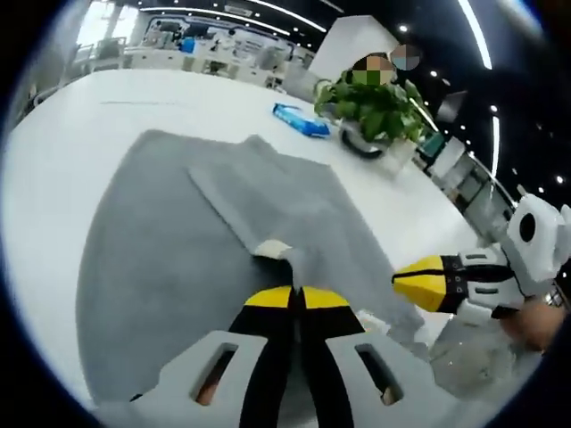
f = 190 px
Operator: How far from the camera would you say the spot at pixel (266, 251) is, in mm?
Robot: 156 mm.
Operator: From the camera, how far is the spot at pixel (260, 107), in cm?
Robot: 54.6 cm.
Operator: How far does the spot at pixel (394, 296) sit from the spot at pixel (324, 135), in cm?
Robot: 47.5 cm.
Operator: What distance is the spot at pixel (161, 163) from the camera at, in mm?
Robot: 190 mm.
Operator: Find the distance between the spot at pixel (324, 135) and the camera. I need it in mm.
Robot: 537 mm.
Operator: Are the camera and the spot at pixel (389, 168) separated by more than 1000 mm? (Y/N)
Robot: N.
